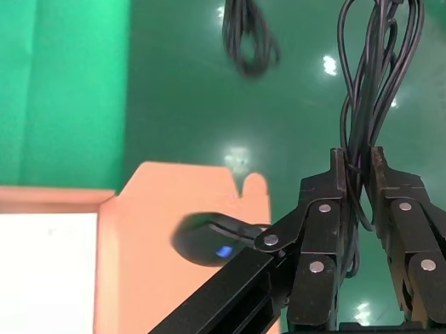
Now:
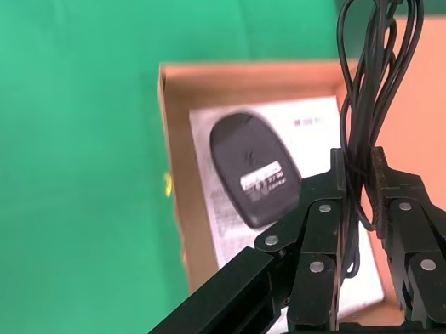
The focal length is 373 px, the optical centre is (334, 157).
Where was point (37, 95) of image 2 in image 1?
out of view
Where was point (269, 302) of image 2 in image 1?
on the gripper
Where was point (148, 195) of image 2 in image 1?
out of view
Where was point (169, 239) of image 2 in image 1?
out of view
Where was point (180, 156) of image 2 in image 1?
out of view
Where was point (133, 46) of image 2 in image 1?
out of view
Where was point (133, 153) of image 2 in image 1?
out of view
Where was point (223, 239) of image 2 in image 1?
out of view
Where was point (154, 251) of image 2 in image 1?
out of view
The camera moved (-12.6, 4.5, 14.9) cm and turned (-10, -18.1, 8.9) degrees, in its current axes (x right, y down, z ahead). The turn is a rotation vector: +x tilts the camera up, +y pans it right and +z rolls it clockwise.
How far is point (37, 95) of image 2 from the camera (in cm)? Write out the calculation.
In image 1: out of view, so can't triangulate
Depth ≈ 29.7 cm
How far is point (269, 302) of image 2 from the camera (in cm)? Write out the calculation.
In image 1: it moves with the camera, so can't triangulate
Depth ≈ 9.3 cm
